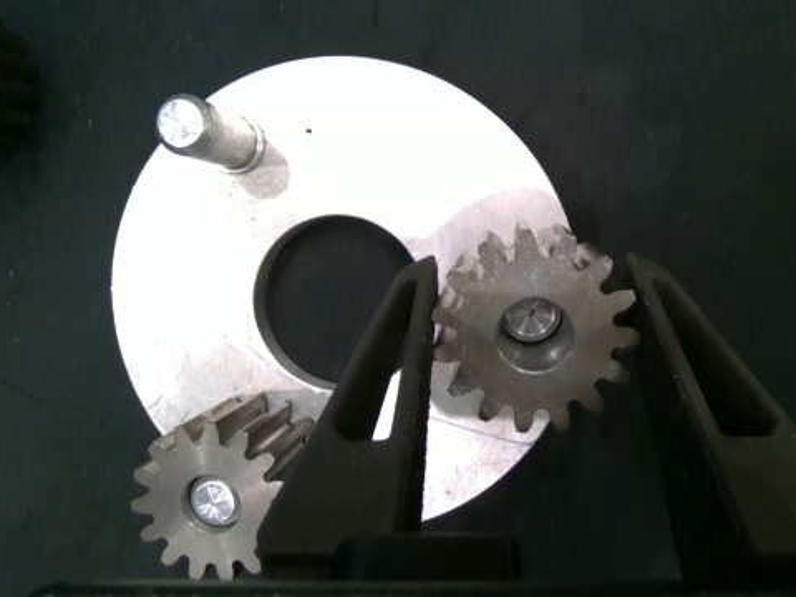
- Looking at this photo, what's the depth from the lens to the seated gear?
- 13.7 centimeters
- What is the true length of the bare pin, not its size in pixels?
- 2.9 centimeters
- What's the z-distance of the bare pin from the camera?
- 13.2 centimeters
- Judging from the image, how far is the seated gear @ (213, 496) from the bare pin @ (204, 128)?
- 9.3 centimeters
